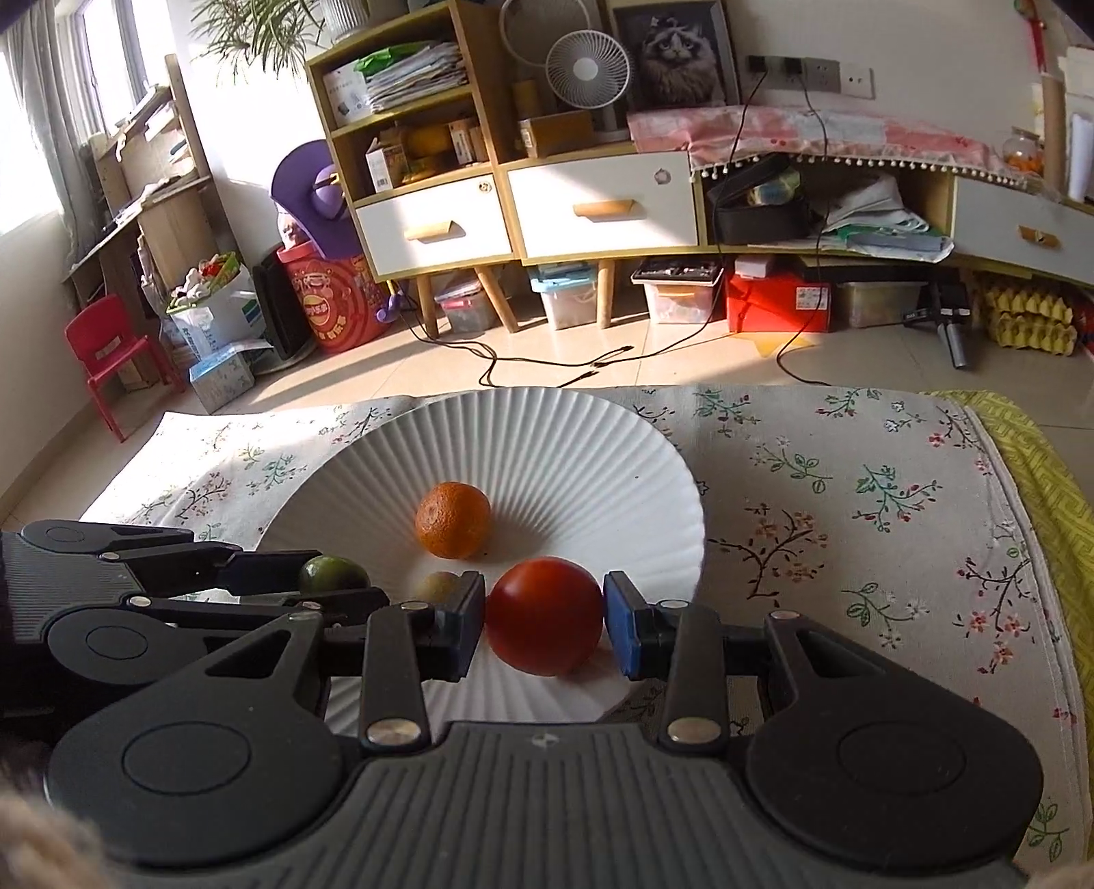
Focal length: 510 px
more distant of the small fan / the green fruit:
small fan
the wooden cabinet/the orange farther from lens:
wooden cabinet
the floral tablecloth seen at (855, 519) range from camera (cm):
20.9
